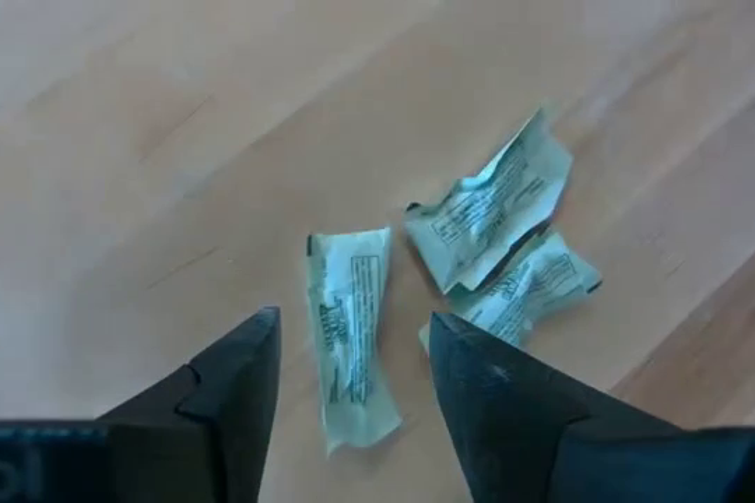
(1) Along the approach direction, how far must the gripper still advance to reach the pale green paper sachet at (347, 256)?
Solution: About 25 millimetres.
